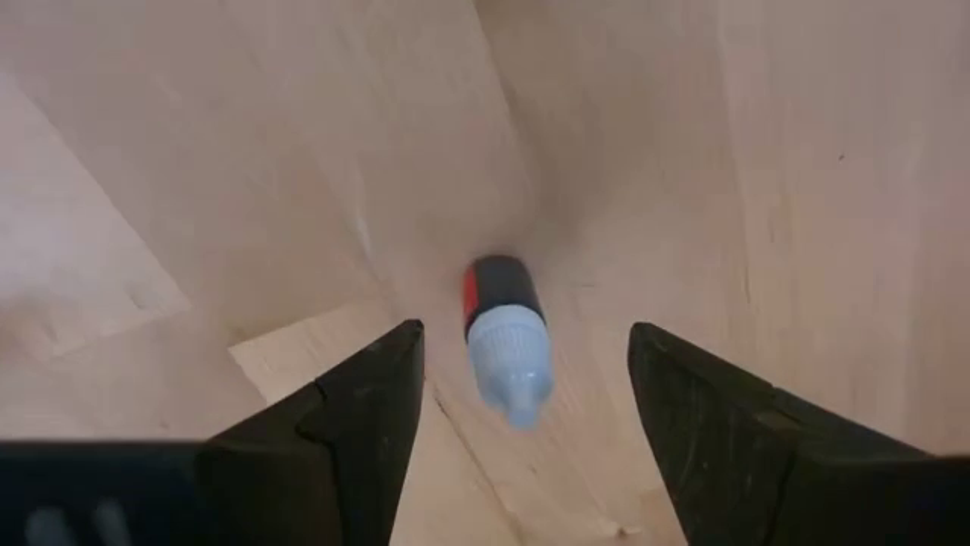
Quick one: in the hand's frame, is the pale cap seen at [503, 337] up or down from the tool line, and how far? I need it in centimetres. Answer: up: 0.9 cm
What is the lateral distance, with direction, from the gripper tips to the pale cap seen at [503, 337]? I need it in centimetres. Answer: left: 0.7 cm
